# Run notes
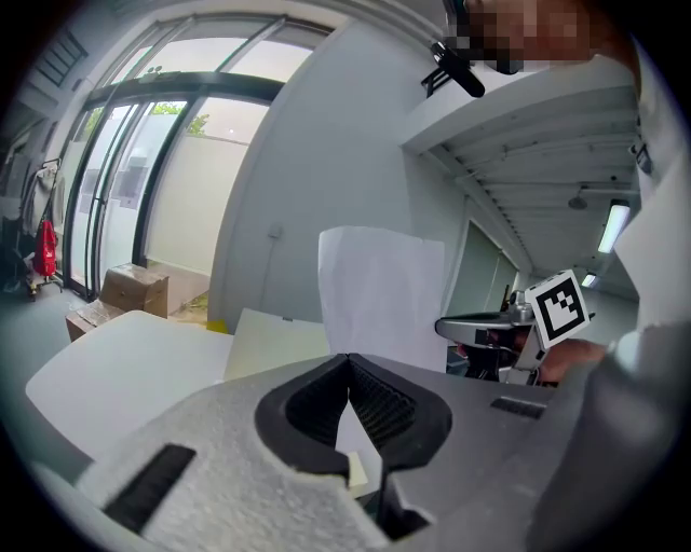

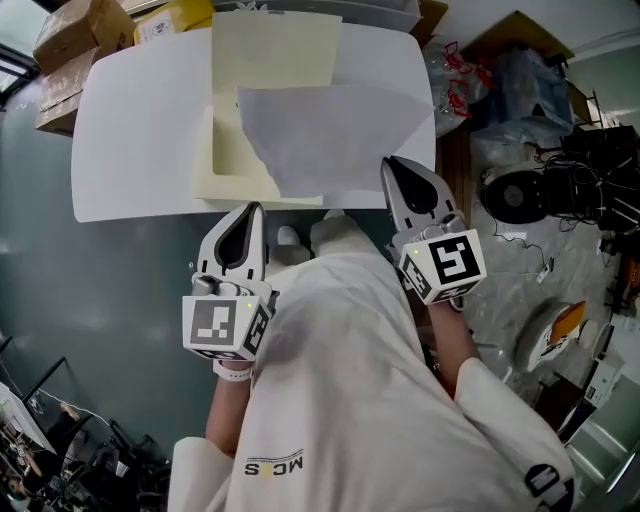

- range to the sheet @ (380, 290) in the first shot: 19 cm
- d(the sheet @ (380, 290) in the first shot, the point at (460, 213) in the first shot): 220 cm
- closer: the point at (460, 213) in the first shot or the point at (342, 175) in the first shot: the point at (342, 175) in the first shot
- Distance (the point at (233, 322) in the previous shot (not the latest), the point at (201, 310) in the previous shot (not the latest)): 58 cm
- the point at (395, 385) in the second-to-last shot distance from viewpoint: 6 cm
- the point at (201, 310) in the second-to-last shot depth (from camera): 124 cm
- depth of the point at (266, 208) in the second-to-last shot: 103 cm
